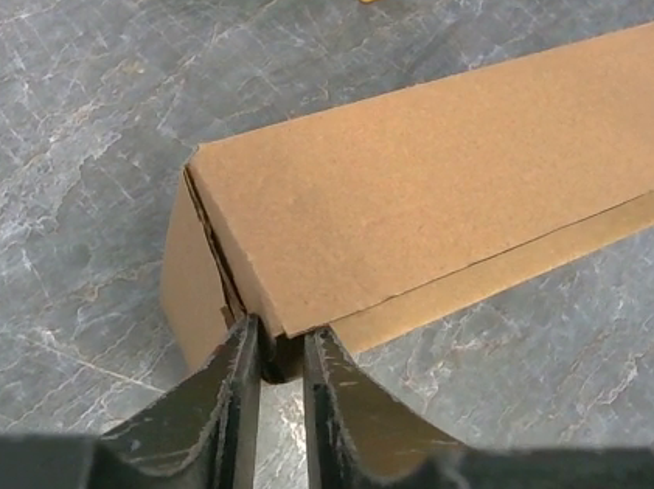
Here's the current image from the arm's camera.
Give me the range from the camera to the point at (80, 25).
Looking through the camera, the point at (80, 25) is about 13.6 inches away.
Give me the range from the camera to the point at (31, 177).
Looking through the camera, the point at (31, 177) is about 12.4 inches away.
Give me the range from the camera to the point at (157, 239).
Looking through the camera, the point at (157, 239) is about 12.9 inches away.
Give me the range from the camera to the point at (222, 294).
Looking through the camera, the point at (222, 294) is about 6.8 inches away.
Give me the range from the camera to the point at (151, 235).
Looking through the camera, the point at (151, 235) is about 12.9 inches away.
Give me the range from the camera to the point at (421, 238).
Looking through the camera, the point at (421, 238) is about 6.2 inches away.
